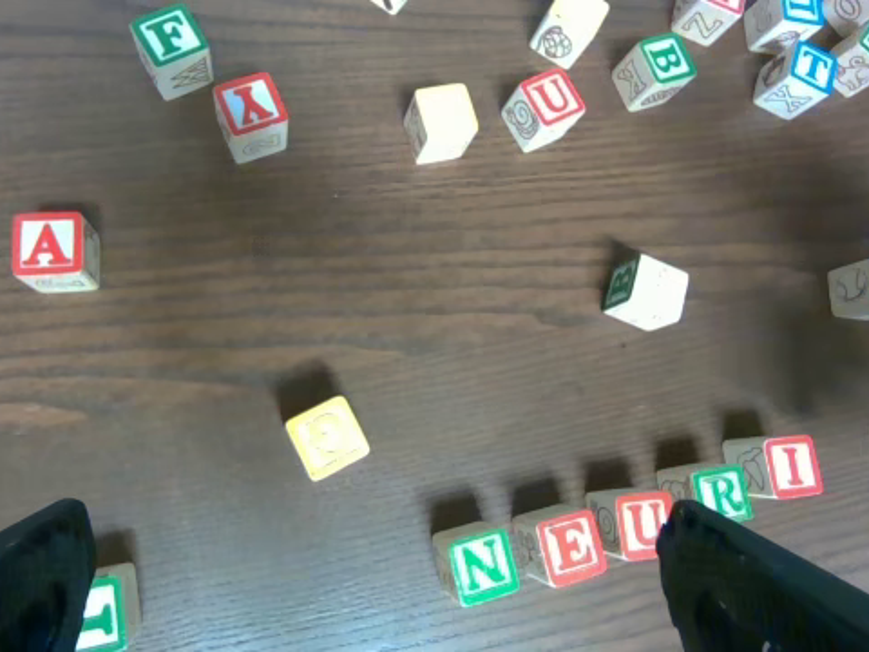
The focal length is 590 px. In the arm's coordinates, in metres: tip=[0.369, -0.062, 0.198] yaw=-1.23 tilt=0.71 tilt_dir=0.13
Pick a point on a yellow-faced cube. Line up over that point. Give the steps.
Yellow-faced cube: pixel (328, 441)
Spot straight below the gripper: (294, 490)
Error right in the image ~ 0.013 m
Error up in the image ~ 0.024 m
Image right, in the arm's axes = (cos(yaw), sin(yaw)) = (cos(-1.23), sin(-1.23)) = (0.334, -0.942)
Image up, in the arm's axes = (-sin(yaw), cos(yaw)) = (0.942, 0.334)
Move = error right * image right + error up * image up = 0.013 * (0.334, -0.942) + 0.024 * (0.942, 0.334) = (0.027, -0.004) m
Goal = tip + move = (0.369, -0.062) + (0.027, -0.004) = (0.396, -0.066) m
Distance to move = sqrt(0.027**2 + (-0.004)**2) = 0.027 m
Already lined up (within 0.02 m)? 0.027 >= 0.02, so no
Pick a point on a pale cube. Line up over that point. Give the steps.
Pale cube: pixel (442, 125)
Spot straight below the gripper: (294, 490)
Error right in the image ~ 0.068 m
Error up in the image ~ 0.188 m
Image right, in the arm's axes = (cos(yaw), sin(yaw)) = (cos(-1.23), sin(-1.23)) = (0.334, -0.942)
Image up, in the arm's axes = (-sin(yaw), cos(yaw)) = (0.942, 0.334)
Move = error right * image right + error up * image up = 0.068 * (0.334, -0.942) + 0.188 * (0.942, 0.334) = (0.200, -0.001) m
Goal = tip + move = (0.369, -0.062) + (0.200, -0.001) = (0.569, -0.063) m
Distance to move = sqrt(0.200**2 + (-0.001)**2) = 0.200 m
Already lined up (within 0.02 m)? 0.200 >= 0.02, so no
